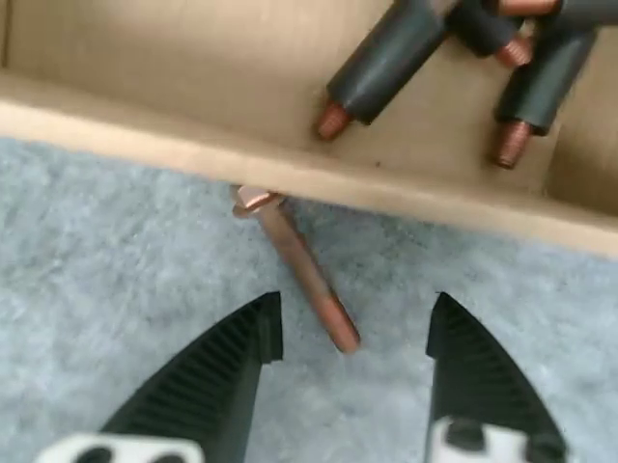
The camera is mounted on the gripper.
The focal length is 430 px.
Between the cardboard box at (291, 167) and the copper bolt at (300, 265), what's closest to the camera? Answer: the cardboard box
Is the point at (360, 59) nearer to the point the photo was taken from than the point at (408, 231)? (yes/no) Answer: yes
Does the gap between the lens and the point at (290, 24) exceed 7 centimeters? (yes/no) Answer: yes
